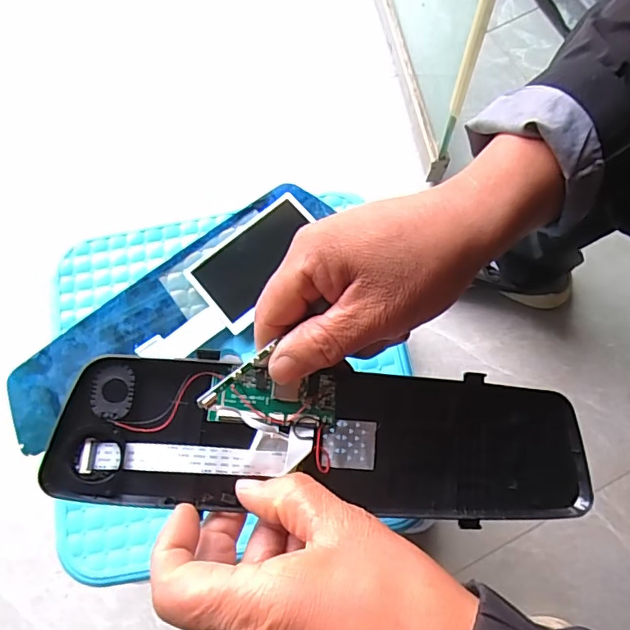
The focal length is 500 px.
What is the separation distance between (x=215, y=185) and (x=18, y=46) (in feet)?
1.969

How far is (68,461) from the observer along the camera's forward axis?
244 mm

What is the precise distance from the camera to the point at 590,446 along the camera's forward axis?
0.763 meters

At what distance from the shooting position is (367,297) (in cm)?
24.0

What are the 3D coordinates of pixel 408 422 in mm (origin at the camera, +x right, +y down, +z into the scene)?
(52, 60, 282)

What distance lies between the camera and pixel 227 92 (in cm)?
133.8

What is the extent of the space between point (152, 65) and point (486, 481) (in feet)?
4.463

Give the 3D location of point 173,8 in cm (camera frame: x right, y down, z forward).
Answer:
(-34.7, -75.1, 123.3)

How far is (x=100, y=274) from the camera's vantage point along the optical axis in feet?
1.322

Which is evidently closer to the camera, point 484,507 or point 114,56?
point 484,507

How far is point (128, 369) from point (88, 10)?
1297mm

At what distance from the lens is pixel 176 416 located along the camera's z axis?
25.8 centimetres

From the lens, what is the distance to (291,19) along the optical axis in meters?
1.236

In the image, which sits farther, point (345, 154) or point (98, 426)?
point (345, 154)

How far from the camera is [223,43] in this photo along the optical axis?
1.275 m

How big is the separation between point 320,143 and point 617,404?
1.070 meters

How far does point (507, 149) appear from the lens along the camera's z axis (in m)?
0.252

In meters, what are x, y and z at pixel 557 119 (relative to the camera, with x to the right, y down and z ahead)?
(0.119, -0.096, 0.247)

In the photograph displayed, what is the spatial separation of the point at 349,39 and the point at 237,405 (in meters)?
1.183

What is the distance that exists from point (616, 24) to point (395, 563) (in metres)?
0.290

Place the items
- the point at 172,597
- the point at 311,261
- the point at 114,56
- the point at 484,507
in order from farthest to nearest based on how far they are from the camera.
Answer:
the point at 114,56, the point at 484,507, the point at 311,261, the point at 172,597

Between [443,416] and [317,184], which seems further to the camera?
[317,184]

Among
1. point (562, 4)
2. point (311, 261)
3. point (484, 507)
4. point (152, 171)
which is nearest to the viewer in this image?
point (311, 261)
